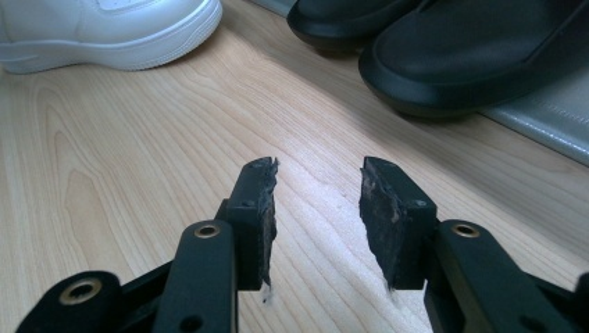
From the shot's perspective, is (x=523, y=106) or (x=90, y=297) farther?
(x=523, y=106)

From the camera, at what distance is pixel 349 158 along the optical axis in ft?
0.61

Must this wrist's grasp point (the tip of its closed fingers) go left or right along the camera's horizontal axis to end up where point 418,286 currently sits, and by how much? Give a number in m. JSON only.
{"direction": "right", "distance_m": 0.024}

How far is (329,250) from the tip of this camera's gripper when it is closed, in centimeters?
5.8

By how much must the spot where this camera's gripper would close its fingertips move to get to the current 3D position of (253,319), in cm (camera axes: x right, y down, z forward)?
(-2.8, 6.7, 3.1)

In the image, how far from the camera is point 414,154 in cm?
18.0

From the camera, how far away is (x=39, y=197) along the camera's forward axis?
0.721 feet

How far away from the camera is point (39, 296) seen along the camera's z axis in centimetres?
17.3

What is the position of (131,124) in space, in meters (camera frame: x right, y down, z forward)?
(-0.134, -0.035, 0.248)

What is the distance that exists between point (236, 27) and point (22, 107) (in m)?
0.23

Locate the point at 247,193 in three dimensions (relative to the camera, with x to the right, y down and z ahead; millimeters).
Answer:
(-12, 7, 79)

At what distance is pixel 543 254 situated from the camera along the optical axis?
0.14 meters

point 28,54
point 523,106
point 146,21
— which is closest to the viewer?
point 523,106

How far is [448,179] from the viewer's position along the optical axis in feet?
0.55

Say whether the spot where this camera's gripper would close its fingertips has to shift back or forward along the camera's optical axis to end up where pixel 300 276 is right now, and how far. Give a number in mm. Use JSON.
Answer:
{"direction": "forward", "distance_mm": 39}

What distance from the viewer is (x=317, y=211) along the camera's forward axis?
0.17 meters

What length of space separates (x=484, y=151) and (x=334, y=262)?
10.8 centimetres

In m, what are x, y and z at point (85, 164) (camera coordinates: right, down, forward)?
(-0.160, -0.001, 0.231)

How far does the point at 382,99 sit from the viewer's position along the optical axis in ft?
0.59

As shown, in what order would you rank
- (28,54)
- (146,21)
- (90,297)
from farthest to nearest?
(28,54)
(146,21)
(90,297)

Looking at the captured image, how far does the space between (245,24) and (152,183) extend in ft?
0.63

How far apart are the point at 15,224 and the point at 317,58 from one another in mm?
253

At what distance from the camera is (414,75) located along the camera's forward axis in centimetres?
16.6

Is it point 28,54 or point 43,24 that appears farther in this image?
point 28,54

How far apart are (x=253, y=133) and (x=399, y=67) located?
0.10 meters

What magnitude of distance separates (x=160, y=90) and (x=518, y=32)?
266 mm
